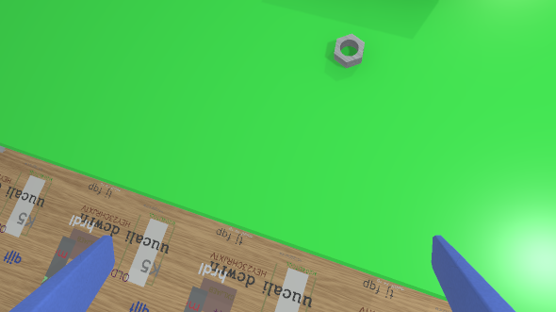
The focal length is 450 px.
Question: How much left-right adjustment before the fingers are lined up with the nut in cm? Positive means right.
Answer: 4.7

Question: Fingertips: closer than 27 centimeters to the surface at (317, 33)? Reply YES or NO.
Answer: YES.

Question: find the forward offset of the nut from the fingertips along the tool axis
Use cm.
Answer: 18.2

